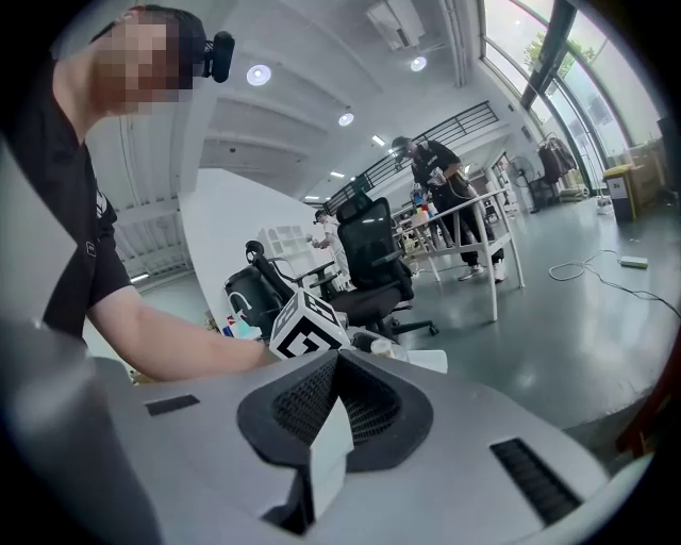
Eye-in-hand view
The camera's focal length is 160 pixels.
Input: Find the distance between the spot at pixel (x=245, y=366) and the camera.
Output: It's about 163 mm away.
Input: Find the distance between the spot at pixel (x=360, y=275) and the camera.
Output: It's about 1278 mm away.
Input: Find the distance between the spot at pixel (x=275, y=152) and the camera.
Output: It's about 5437 mm away.
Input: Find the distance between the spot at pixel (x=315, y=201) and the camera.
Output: It's about 7835 mm away.
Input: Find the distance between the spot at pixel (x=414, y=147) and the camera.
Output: It's about 1247 mm away.
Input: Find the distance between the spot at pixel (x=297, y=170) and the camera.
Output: It's about 6816 mm away.
